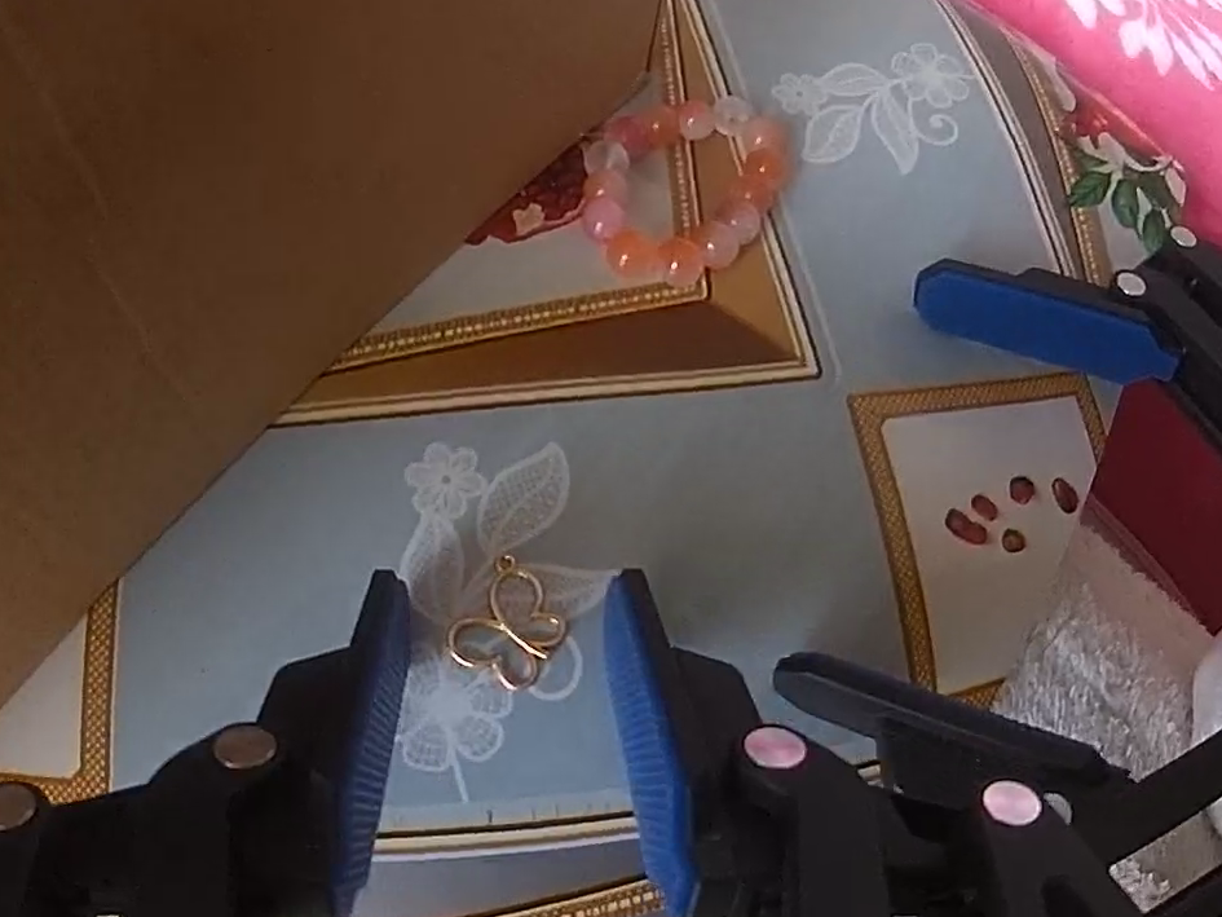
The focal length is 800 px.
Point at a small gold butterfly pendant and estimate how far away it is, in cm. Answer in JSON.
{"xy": [520, 651], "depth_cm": 12.6}
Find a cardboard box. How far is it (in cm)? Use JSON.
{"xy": [197, 74], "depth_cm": 8.0}
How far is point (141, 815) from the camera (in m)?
0.066
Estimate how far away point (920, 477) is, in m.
0.140
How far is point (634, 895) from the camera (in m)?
0.106
